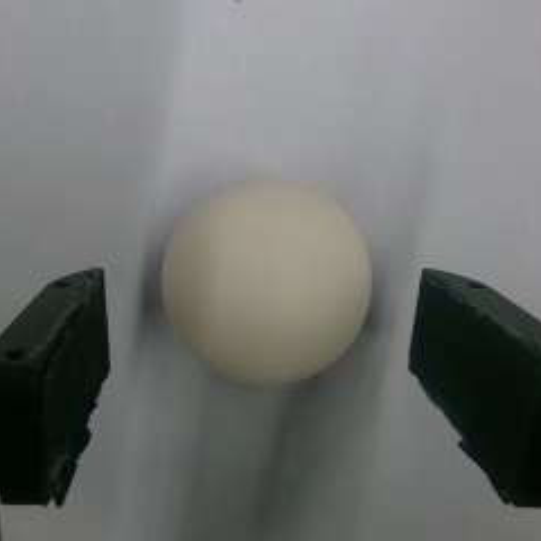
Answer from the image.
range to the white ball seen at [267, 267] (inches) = 3.0
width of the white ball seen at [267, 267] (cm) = 3.7
